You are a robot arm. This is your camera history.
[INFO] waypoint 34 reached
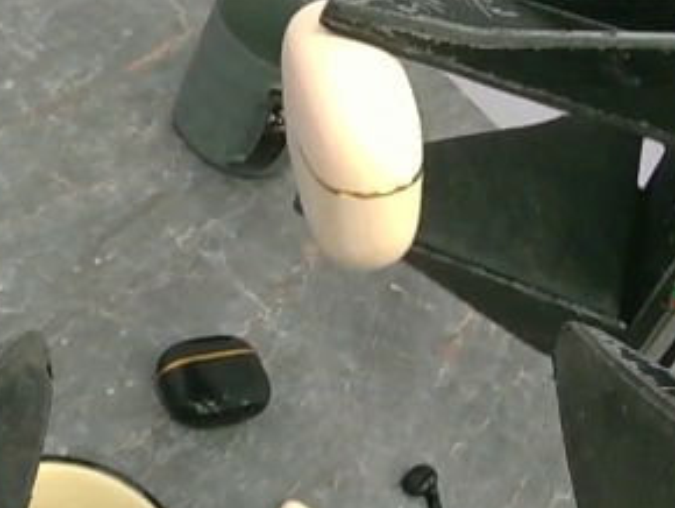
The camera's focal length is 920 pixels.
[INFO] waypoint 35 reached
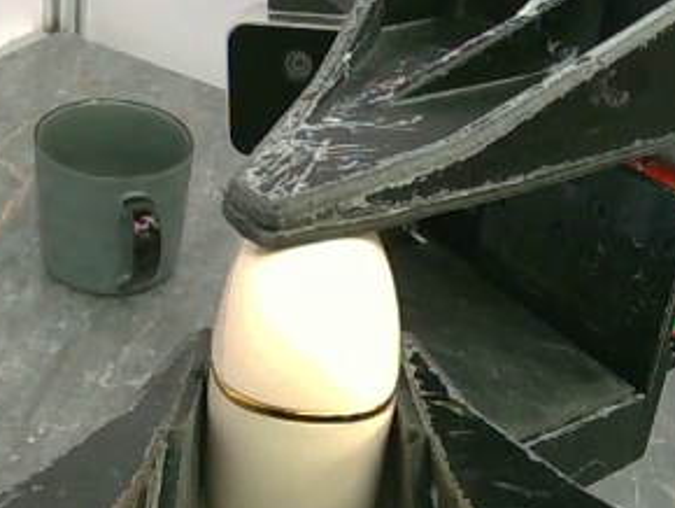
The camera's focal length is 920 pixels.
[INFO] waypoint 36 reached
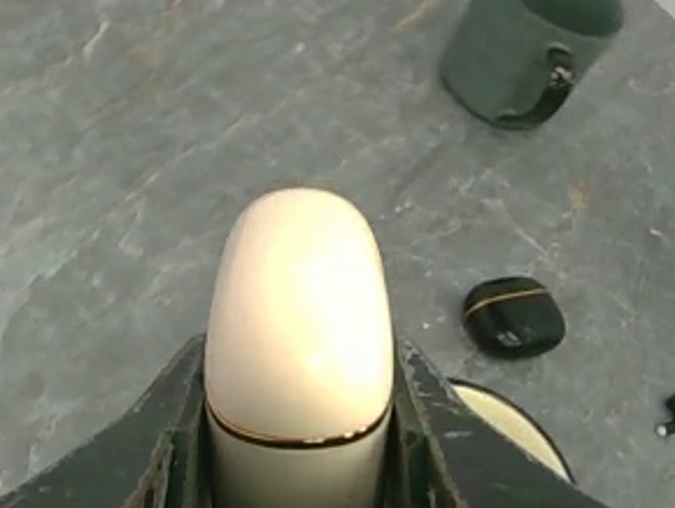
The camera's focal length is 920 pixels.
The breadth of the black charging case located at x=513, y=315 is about 2.1 in.
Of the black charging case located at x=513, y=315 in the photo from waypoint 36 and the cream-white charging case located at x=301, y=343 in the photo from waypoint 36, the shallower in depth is the cream-white charging case.
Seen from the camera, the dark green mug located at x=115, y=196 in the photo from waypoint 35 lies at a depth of 19.2 in.
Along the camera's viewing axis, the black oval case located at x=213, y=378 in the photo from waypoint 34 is 16.7 in out.
